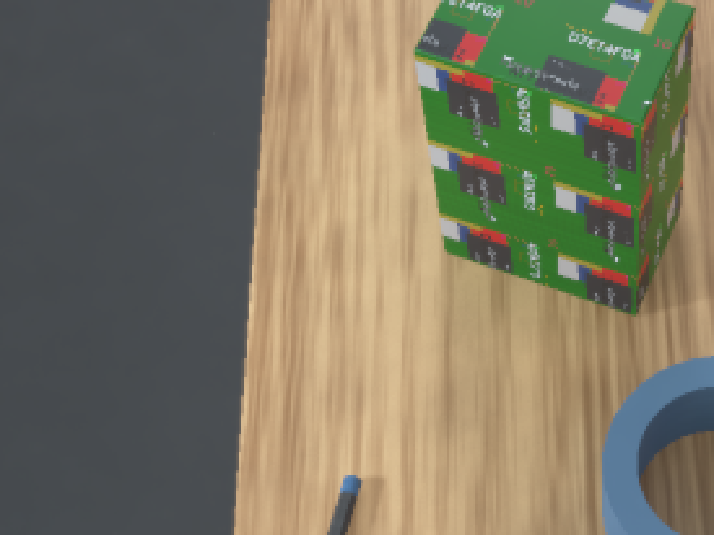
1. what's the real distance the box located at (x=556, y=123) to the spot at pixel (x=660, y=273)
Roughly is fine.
6 in.
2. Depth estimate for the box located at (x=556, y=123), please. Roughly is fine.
28 in.
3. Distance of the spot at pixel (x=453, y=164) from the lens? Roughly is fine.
31 in.
